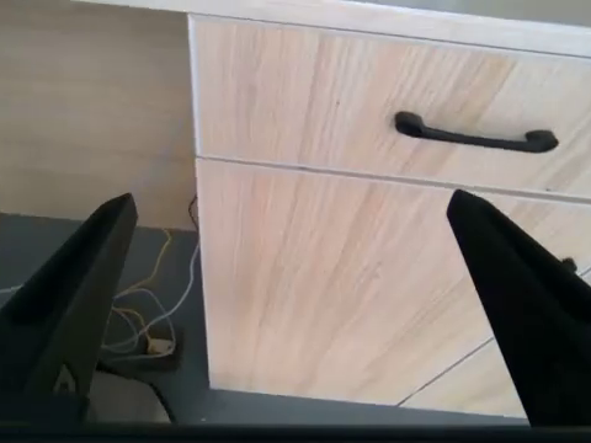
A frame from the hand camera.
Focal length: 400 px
| the surface at 155,208 range from camera | 1123 millimeters |
| sensor-to-surface at 132,44 distance | 733 millimeters |
| larger camera distance the surface at 414,241 or the surface at 225,97 | the surface at 414,241 |
| the surface at 155,208 distance from the surface at 414,241 | 827 millimeters |
| farther from lens, the surface at 421,78 or the surface at 228,310 | the surface at 228,310 |
| the surface at 475,80 distance from lens | 316 millimeters |
